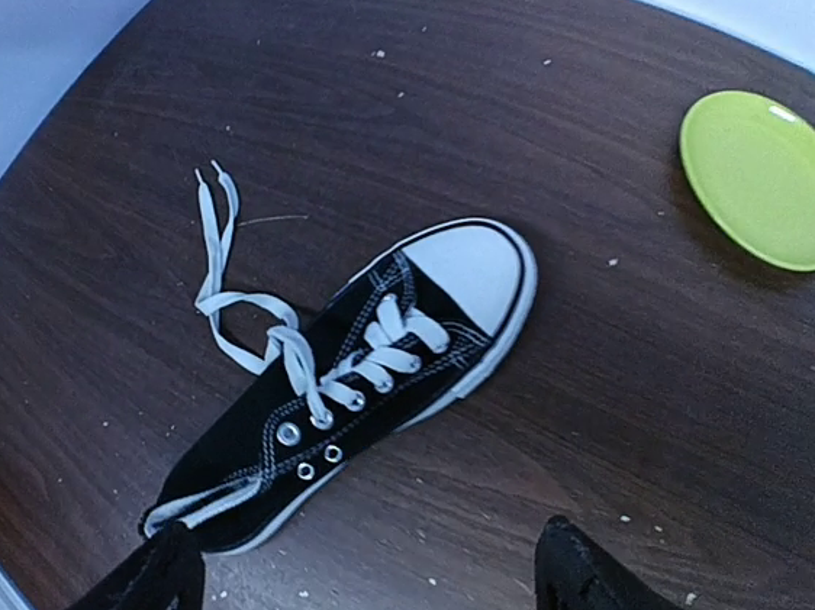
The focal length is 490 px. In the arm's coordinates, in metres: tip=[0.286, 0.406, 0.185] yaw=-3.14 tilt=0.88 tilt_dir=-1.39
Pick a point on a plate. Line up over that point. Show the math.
Plate: pixel (754, 174)
Where the gripper would land: (433, 521)
Error right in the picture: about 0.253 m
Error up in the picture: about 0.195 m
Picture right, in the arm's axes = (cos(yaw), sin(yaw)) = (cos(-3.14), sin(-3.14)) = (-1.000, -0.002)
Picture up, in the arm's axes = (-sin(yaw), cos(yaw)) = (0.002, -1.000)
Move = error right * picture right + error up * picture up = 0.253 * (-1.000, -0.002) + 0.195 * (0.002, -1.000) = (-0.253, -0.196) m
Goal = tip + move = (0.286, 0.406) + (-0.253, -0.196) = (0.033, 0.210) m
Length of the move = sqrt((-0.253)^2 + (-0.196)^2) = 0.320 m
Lined up before moving (within 0.02 m)? 0.320 >= 0.02, so no
